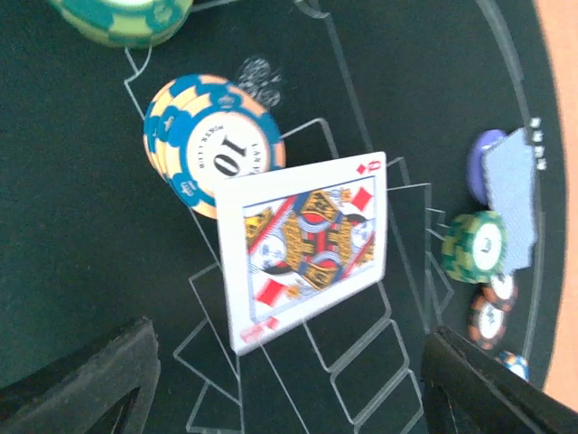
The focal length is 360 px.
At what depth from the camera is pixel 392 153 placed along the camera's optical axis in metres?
0.171

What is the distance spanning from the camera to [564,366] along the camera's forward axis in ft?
1.056

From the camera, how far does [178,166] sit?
10.2 centimetres

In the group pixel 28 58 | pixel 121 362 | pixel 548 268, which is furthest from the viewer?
pixel 548 268

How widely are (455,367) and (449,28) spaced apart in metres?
0.185

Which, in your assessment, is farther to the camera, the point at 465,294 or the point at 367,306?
the point at 465,294

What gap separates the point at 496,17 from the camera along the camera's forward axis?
0.699ft

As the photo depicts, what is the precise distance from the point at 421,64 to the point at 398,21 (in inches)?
0.97

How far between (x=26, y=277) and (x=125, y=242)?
2.6cm

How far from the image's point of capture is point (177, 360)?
0.121m

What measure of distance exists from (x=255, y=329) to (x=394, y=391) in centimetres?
10.3

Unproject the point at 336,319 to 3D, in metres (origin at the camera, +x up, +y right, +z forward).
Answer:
(-0.047, 0.021, 0.160)

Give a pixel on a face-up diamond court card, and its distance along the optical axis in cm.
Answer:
(302,249), 13.5 cm

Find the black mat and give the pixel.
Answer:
[81,226]

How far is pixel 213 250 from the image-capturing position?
4.91 inches

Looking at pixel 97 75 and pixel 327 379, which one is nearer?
pixel 97 75

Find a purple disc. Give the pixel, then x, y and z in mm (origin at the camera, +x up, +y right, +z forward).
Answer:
(476, 166), at (29, 110, 206)

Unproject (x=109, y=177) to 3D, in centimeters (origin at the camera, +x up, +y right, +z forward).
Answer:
(1.2, -5.4, 10.5)

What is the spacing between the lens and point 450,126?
195 millimetres

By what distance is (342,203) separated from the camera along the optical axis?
0.472 ft
